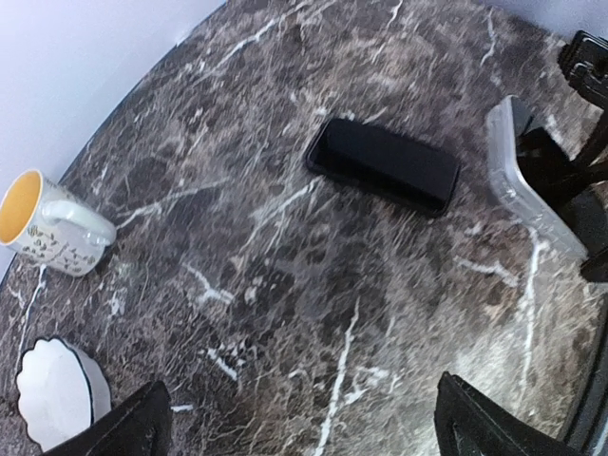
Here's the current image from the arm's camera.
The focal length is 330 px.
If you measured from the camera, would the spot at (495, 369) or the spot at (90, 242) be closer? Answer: the spot at (495, 369)
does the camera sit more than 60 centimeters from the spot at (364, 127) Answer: no
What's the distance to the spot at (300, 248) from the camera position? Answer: 30.5 centimeters
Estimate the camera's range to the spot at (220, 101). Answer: 40.3 centimeters
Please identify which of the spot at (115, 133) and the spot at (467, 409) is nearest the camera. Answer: the spot at (467, 409)
